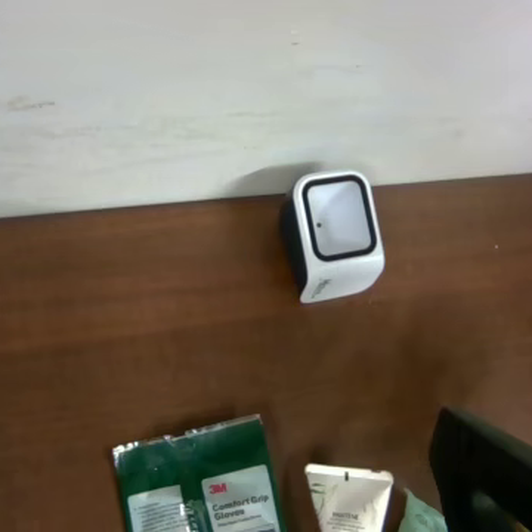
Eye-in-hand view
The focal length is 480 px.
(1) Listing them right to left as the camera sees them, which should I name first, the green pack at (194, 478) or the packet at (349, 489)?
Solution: the packet
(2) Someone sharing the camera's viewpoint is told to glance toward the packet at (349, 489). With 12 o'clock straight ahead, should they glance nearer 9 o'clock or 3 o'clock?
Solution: 3 o'clock
